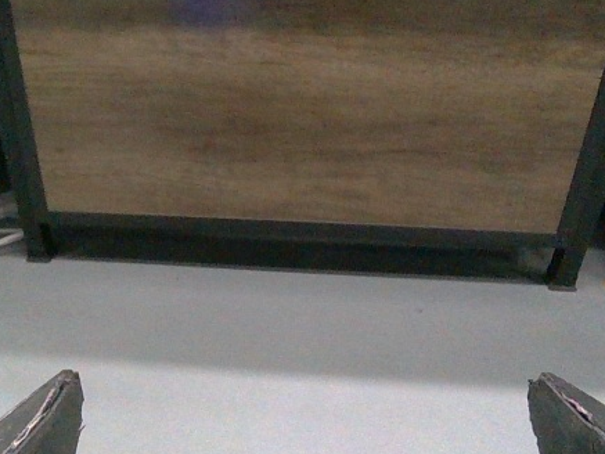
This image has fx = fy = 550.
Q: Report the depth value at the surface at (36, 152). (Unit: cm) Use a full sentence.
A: The distance between the lens and the surface at (36, 152) is 101.4 centimetres.
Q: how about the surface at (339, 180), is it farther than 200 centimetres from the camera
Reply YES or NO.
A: NO
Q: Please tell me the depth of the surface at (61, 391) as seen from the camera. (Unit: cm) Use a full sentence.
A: From the viewpoint of this photo, the surface at (61, 391) is 8.6 centimetres away.
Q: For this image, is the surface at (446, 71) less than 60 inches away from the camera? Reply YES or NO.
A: YES
